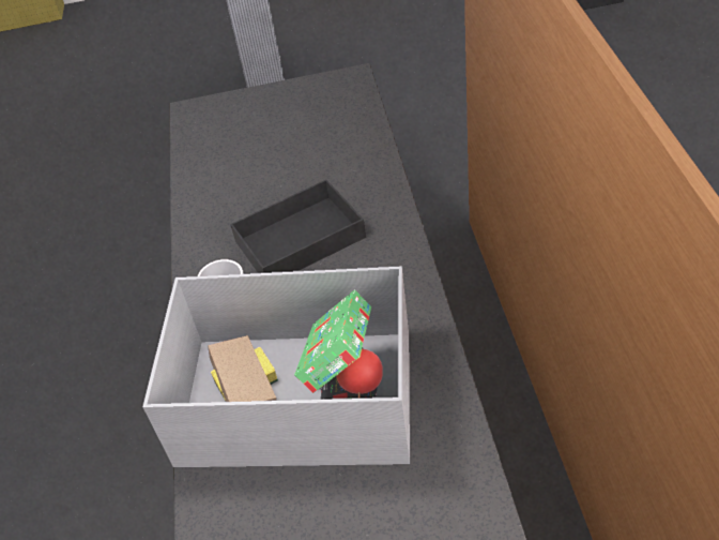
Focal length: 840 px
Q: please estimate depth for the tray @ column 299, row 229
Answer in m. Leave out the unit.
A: 1.70
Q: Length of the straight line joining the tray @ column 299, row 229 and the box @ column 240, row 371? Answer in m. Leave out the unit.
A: 0.40
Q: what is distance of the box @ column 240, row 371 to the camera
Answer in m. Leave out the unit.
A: 1.39
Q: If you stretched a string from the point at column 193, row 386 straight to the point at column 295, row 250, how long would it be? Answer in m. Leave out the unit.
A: 0.36
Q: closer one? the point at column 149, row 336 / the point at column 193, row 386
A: point at column 193, row 386
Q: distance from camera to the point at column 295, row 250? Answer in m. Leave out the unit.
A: 1.66
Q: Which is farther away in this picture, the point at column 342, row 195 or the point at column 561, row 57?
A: point at column 342, row 195
